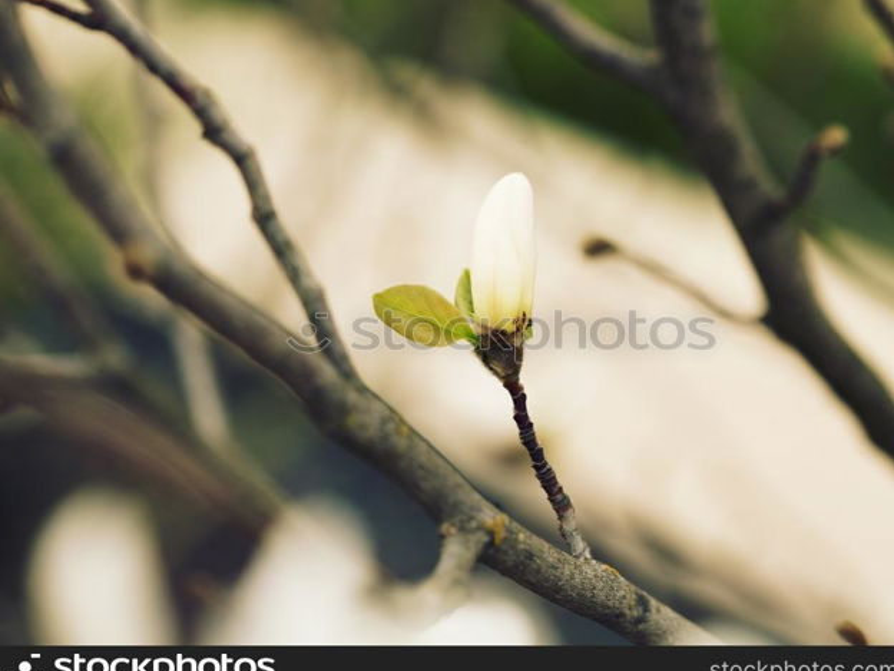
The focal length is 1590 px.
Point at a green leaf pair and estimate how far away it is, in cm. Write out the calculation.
Location: (427, 313)
Edges: (373, 306), (472, 317)
Size in pixels = sqrt((472 - 373)^2 + (317 - 306)^2) = 100 px
Real size ≈ 2.8 cm
Depth = focal length * real size / size in pixels = 1590 * 2.8 / 100 = 44.5 cm
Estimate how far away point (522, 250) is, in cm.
44.5
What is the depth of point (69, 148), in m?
0.44
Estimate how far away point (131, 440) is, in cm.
71.5
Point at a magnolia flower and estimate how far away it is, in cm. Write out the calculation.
Location: (505, 257)
Edges: (499, 330), (510, 174)
Size in pixels = sqrt((510 - 499)^2 + (330 - 174)^2) = 156 px
Real size ≈ 4.4 cm
Depth = focal length * real size / size in pixels = 1590 * 4.4 / 156 = 44.8 cm
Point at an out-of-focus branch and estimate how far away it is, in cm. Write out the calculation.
Location: (666, 277)
Edges: (588, 240), (757, 324)
Size in pixels = sqrt((757 - 588)^2 + (324 - 240)^2) = 189 px
Real size ≈ 7.5 cm
Depth = focal length * real size / size in pixels = 1590 * 7.5 / 189 = 63.1 cm
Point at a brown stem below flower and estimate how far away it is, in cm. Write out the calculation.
Location: (546, 472)
Edges: (507, 380), (585, 558)
Size in pixels = sqrt((585 - 507)^2 + (558 - 380)^2) = 194 px
Real size ≈ 5.5 cm
Depth = focal length * real size / size in pixels = 1590 * 5.5 / 194 = 45.1 cm
